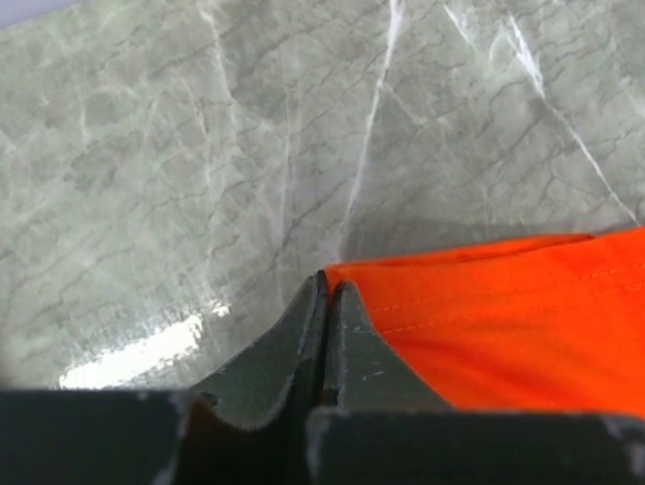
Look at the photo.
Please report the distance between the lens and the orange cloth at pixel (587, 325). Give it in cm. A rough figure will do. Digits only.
21
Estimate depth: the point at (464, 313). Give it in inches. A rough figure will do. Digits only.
8
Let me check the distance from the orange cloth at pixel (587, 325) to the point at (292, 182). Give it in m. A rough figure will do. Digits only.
0.12
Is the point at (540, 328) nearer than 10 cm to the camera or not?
no
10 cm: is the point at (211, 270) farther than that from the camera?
yes
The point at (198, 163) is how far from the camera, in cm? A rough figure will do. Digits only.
20
